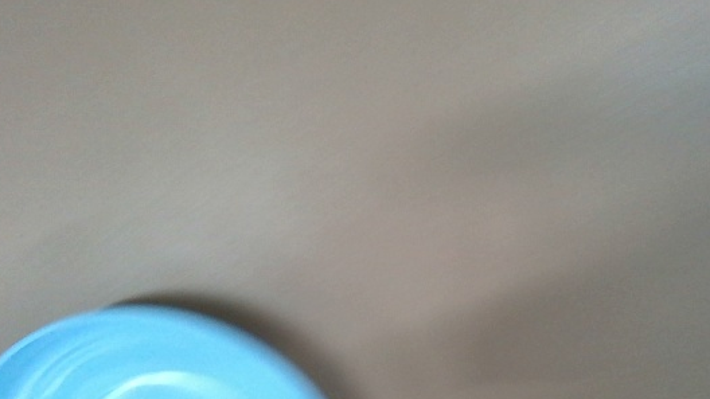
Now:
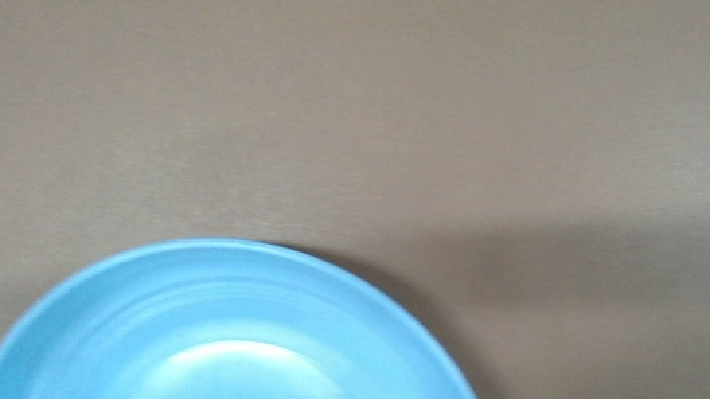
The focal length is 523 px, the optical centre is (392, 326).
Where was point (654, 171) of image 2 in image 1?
[392, 165]
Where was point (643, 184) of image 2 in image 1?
[387, 178]
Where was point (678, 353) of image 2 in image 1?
[459, 302]
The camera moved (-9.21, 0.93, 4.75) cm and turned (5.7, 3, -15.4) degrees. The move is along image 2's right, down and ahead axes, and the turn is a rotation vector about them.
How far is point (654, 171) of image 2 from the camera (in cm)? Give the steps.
In image 1: (392, 165)
Lens distortion: small
With the camera's turn undone = (392, 165) rotated by (-5.7, -3, 15.4) degrees = (400, 222)
Parallax in x = 400 - 654 = -254 px
Pixels from centre = 400 - 392 = 8 px
Depth = (focal length * move right - pixels from centre * move ahead) / parallax = (523 * (-9.21) - 8 * 4.75) / (-254) = (-4816.83 - 38) / (-254) = -4854.83 / (-254) = 19.1 cm
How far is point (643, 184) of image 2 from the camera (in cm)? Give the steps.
In image 1: (387, 178)
Lens distortion: small
With the camera's turn undone = (387, 178) rotated by (-5.7, -3, 15.4) degrees = (392, 232)
Parallax in x = 392 - 643 = -251 px
Pixels from centre = 392 - 392 = 0 px
Depth = (focal length * move right - pixels from centre * move ahead) / parallax = (523 * (-9.21) - 0 * 4.75) / (-251) = (-4816.83 - 0) / (-251) = -4816.83 / (-251) = 19.2 cm
